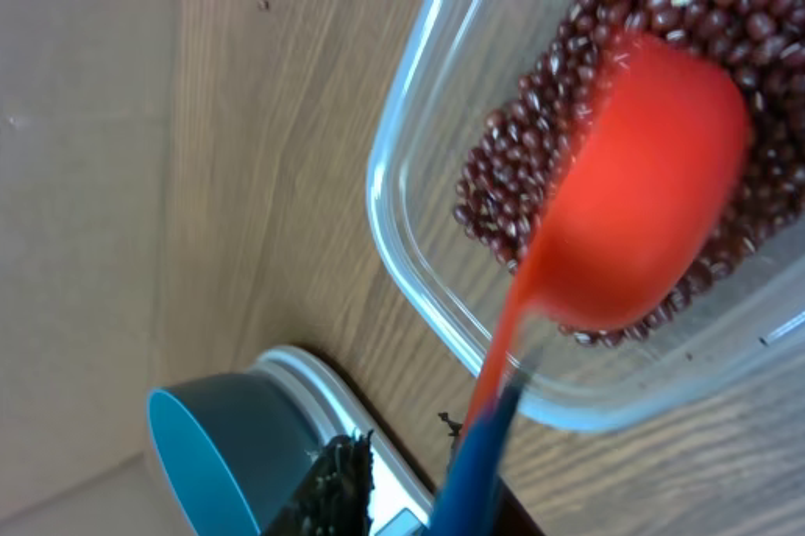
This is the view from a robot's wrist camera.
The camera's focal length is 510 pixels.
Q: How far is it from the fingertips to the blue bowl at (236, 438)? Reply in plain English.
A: I'd put it at 0.230 m.
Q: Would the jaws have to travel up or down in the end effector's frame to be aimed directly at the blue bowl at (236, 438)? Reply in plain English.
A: Go down.
